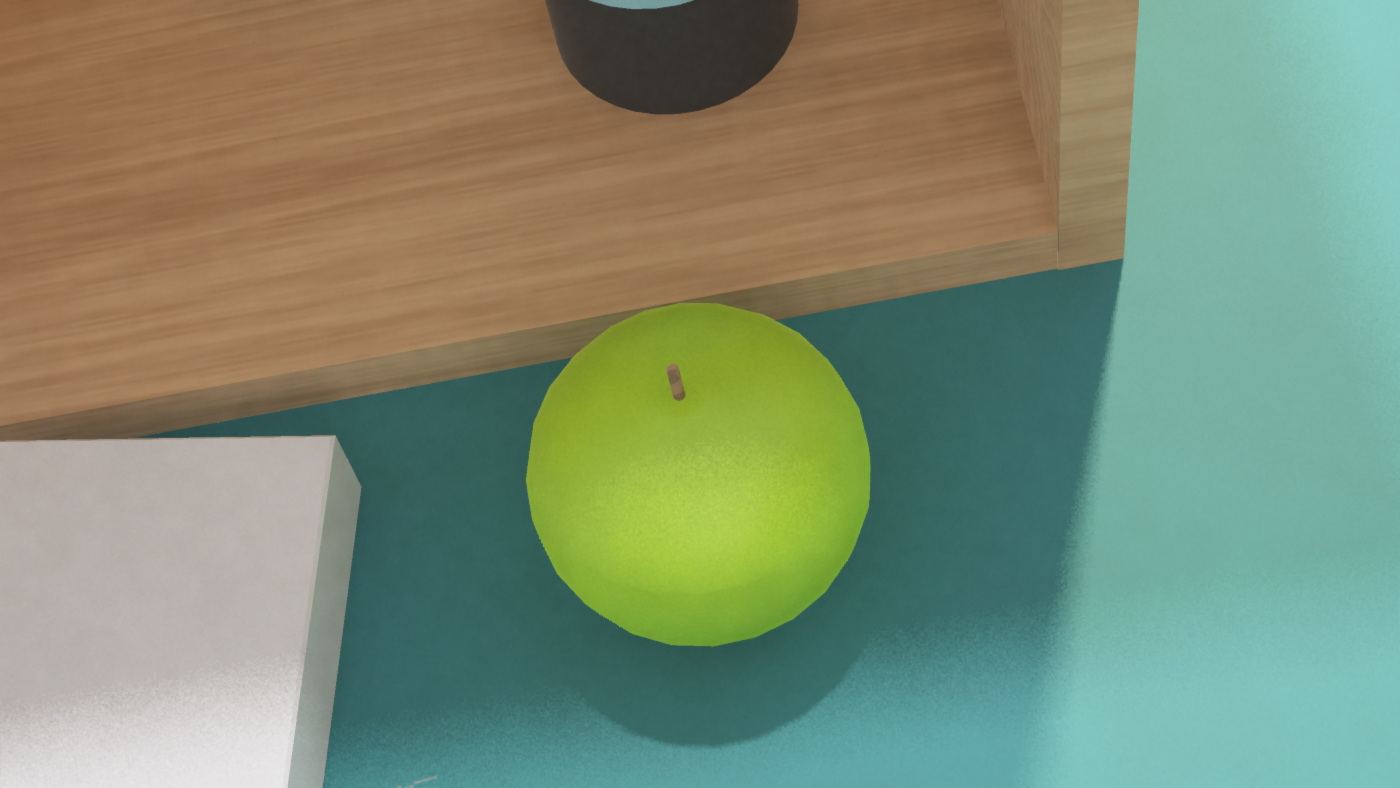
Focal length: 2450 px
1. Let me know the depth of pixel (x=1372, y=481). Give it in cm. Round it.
About 53 cm.
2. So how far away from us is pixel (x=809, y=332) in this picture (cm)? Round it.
About 57 cm.
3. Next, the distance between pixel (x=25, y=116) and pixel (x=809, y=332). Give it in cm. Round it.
About 20 cm.
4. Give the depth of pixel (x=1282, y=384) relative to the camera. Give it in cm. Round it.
About 55 cm.
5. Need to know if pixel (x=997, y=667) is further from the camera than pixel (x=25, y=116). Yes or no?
No.
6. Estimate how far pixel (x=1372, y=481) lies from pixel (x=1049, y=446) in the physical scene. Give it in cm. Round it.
About 7 cm.
